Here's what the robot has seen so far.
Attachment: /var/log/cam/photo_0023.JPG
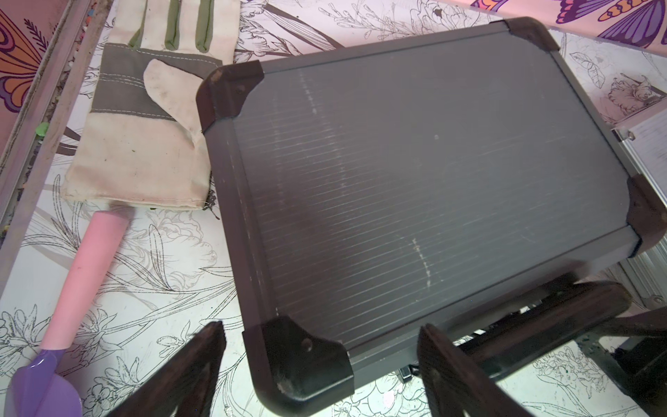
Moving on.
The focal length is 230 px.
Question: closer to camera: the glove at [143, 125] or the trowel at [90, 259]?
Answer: The trowel.

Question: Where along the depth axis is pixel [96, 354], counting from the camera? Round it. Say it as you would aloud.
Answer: Twenty centimetres.

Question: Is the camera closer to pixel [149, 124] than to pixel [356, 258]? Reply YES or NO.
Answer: NO.

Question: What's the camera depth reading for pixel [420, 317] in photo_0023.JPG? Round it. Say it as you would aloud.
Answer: Fifteen centimetres.

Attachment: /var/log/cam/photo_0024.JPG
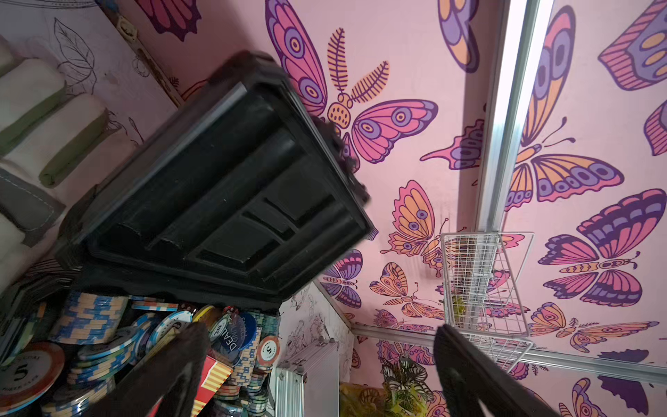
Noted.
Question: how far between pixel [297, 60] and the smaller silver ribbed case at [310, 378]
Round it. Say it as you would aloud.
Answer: Fifty-three centimetres.

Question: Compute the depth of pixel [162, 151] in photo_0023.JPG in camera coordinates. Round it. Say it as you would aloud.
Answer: Twenty-four centimetres.

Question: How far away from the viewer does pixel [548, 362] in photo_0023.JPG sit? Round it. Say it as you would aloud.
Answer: Twenty-five centimetres.

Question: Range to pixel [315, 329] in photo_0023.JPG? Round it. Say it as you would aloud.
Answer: Fourteen centimetres.

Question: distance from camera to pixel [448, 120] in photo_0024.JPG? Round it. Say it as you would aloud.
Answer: Thirty centimetres.

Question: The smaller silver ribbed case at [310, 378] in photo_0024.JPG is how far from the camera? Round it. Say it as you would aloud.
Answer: Forty-seven centimetres.

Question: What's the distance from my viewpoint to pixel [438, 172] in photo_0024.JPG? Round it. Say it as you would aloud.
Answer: Thirty-six centimetres.

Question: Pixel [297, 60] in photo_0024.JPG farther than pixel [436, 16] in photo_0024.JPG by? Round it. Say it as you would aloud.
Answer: Six centimetres.

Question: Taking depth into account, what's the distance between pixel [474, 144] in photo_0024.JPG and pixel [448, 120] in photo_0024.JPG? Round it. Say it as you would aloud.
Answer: Five centimetres.

